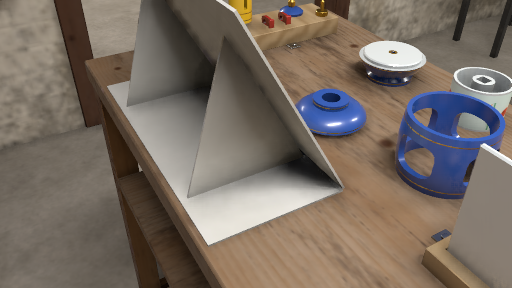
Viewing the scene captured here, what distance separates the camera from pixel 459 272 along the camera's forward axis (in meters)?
0.469

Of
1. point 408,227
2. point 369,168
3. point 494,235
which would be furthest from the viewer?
point 369,168

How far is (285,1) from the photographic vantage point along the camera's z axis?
3.582 m

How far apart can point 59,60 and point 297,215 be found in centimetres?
171.6

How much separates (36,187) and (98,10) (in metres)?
1.965

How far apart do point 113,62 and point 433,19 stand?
263.9cm

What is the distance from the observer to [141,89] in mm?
763

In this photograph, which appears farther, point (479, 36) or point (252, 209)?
point (479, 36)

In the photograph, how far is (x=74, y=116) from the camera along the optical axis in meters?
2.143

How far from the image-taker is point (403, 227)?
55.4 cm

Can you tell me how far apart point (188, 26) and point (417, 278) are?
0.478 meters

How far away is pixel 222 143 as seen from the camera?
0.571 metres

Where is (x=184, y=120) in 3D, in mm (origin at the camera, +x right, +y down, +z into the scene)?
(-112, -37, 734)

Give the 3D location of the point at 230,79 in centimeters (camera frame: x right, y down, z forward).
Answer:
(-2.9, -7.2, 52.7)

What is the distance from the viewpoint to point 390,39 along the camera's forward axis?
2929 mm

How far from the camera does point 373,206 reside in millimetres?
583

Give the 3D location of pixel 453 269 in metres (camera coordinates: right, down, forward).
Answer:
(0.198, 0.126, 0.472)

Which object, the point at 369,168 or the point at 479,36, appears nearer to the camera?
the point at 369,168

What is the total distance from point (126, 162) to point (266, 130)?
1.696 ft

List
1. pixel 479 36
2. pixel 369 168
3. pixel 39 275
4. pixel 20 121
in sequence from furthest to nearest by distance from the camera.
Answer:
pixel 479 36 → pixel 20 121 → pixel 39 275 → pixel 369 168

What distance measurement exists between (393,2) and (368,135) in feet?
7.605

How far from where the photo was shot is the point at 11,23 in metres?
1.814

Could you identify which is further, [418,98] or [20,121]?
[20,121]
